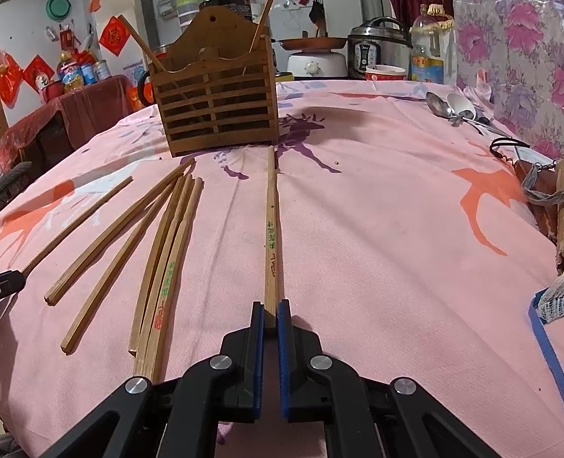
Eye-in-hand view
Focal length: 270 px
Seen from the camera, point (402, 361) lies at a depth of 9.7cm.
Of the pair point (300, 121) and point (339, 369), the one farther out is point (300, 121).
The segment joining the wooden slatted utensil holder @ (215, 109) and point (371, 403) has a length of 31.9cm.
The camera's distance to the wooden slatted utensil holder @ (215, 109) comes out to 29.5cm.
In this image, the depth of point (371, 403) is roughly 6.0cm.
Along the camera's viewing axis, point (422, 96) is 52.7cm out.
